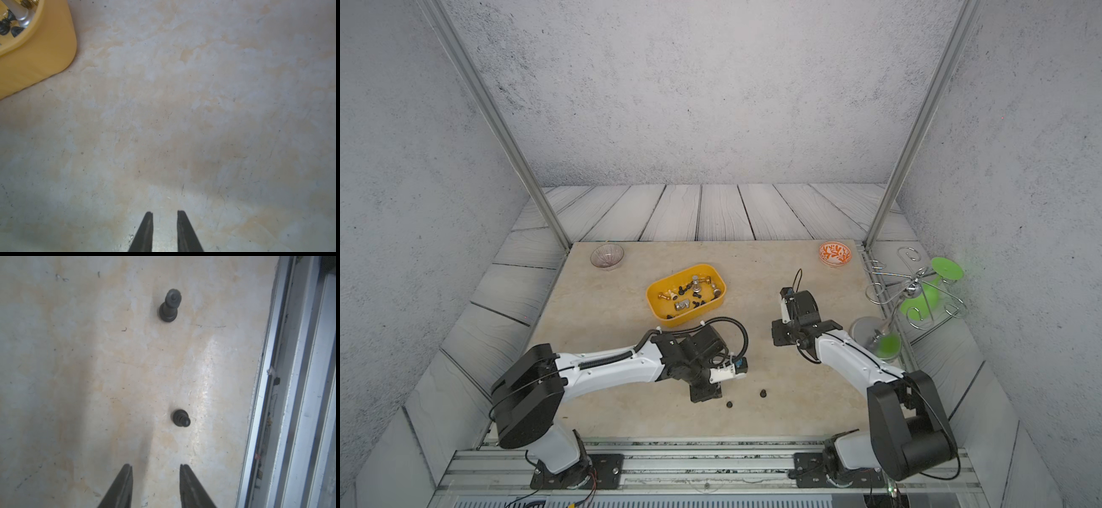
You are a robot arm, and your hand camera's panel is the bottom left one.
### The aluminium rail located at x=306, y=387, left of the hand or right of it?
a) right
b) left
a) right

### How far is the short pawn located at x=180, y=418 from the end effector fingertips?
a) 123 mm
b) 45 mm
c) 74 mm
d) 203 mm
b) 45 mm

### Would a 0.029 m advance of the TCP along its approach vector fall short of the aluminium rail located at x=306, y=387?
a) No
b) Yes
b) Yes

